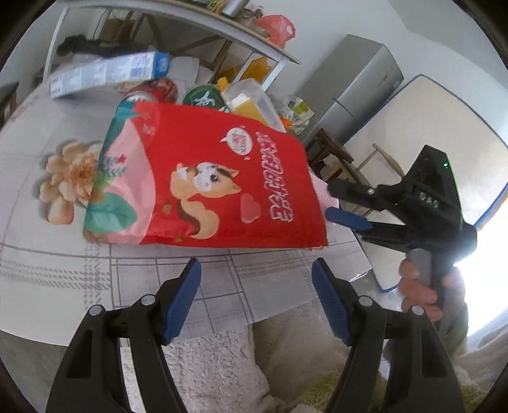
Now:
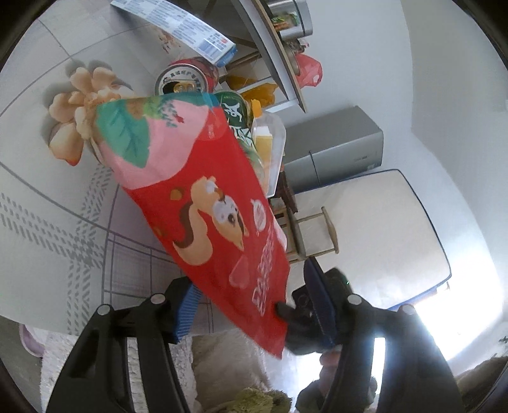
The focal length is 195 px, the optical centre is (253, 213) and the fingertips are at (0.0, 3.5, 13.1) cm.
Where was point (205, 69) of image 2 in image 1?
[146, 87]
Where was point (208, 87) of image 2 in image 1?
[155, 98]
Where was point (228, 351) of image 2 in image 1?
[300, 334]
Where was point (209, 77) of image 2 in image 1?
[153, 90]
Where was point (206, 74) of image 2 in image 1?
[148, 90]
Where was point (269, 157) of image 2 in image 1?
[261, 117]
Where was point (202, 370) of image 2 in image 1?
[278, 361]
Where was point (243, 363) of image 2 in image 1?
[321, 343]
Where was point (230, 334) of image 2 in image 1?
[296, 316]
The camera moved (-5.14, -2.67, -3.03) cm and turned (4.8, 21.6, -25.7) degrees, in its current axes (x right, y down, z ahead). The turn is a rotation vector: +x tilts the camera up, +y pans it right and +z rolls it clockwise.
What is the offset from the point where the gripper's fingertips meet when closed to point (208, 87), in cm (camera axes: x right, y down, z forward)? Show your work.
In image 1: (155, 98)
Lens distortion: large, but it has little effect on this depth
Without the rotation = (155, 98) rotated by (-4.8, -21.6, 25.7) degrees = (127, 41)
Parallax in x = 127 − 208 = -81 px
Pixels from centre = 127 − 253 = -126 px
Depth = (focal length × move right − pixels from centre × move ahead) ÷ parallax = (195 × (-5.14) − (-126) × (-3.03)) ÷ (-81) = (-1002.3 − 381.78) ÷ (-81) = -1384.08 ÷ (-81) = 17.1 cm
Right of the camera ≈ -4.8 cm
Down from the camera ≈ -13.3 cm
From the fingertips = (right, down, depth) − fingertips = (-4.8, -13.3, 17.1) − (0.0, 3.5, 13.1) = (-4.8, -16.8, 4.0) cm
Between the fingers? no
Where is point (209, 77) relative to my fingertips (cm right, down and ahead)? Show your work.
In image 1: (153, 90)
Lens distortion: large, but it has little effect on this depth
Without the rotation = (153, 90) rotated by (-4.8, -21.6, 25.7) degrees = (129, 32)
Parallax in x = 129 − 209 = -80 px
Pixels from centre = 129 − 253 = -124 px
Depth = (focal length × move right − pixels from centre × move ahead) ÷ parallax = (195 × (-5.14) − (-124) × (-3.03)) ÷ (-80) = (-1002.3 − 375.72) ÷ (-80) = -1378.02 ÷ (-80) = 17.2 cm
Right of the camera ≈ -4.8 cm
Down from the camera ≈ -14.9 cm
From the fingertips = (right, down, depth) − fingertips = (-4.8, -14.9, 17.2) − (0.0, 3.5, 13.1) = (-4.8, -18.4, 4.1) cm
Between the fingers? no
